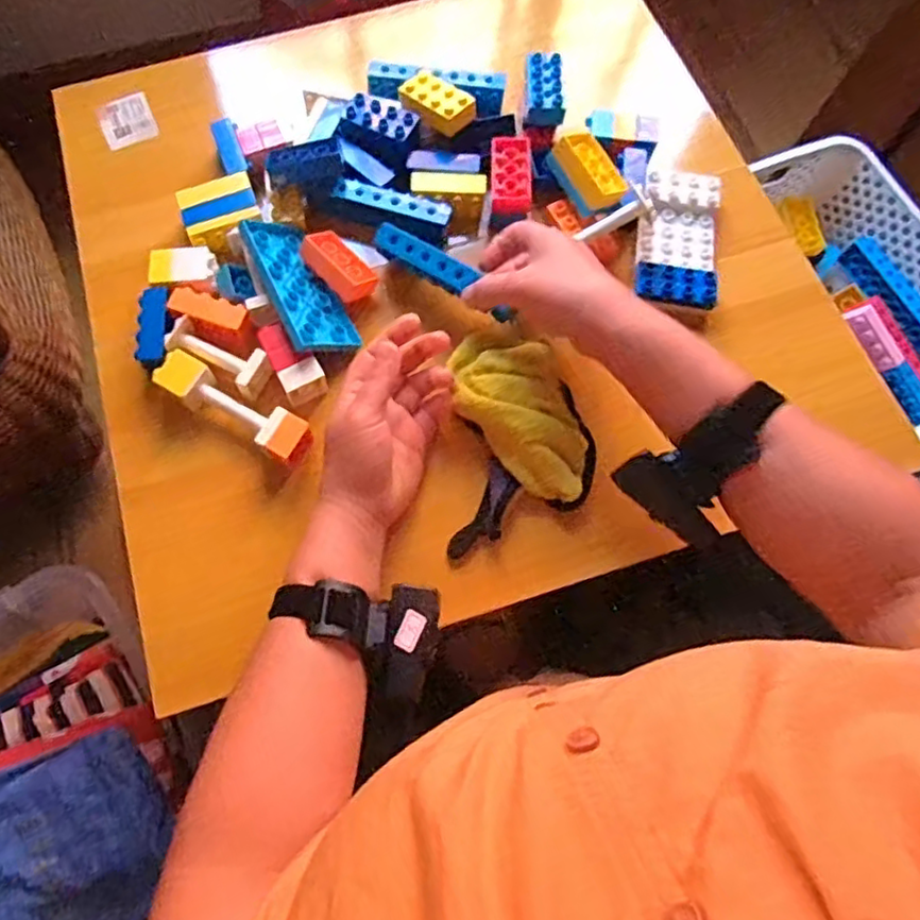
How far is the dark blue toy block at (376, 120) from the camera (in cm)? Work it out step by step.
Edges: (343, 116), (420, 135)
Actual size ≈ 6.9 cm
Size in pixels = √((420 − 343)² + (135 − 116)²) = 79 px
Focal length ≈ 690 px
Depth = focal length × actual size / size in pixels = 690 × 6.9 / 79 = 60.3 cm
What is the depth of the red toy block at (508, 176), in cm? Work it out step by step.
Edges: (511, 136), (511, 216)
Actual size ≈ 6.7 cm
Size in pixels = 216 − 136 = 80 px
Depth = focal length × actual size / size in pixels = 690 × 6.7 / 80 = 57.8 cm
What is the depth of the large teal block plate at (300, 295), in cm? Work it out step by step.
Edges: (260, 221), (332, 353)
Actual size ≈ 12.2 cm
Size in pixels = √((332 − 260)² + (353 − 221)²) = 150 px
Depth = focal length × actual size / size in pixels = 690 × 12.2 / 150 = 56.1 cm
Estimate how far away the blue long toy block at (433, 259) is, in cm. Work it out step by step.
Edges: (374, 233), (472, 285)
Actual size ≈ 8.8 cm
Size in pixels = √((472 − 374)² + (285 − 233)²) = 111 px
Depth = focal length × actual size / size in pixels = 690 × 8.8 / 111 = 54.7 cm
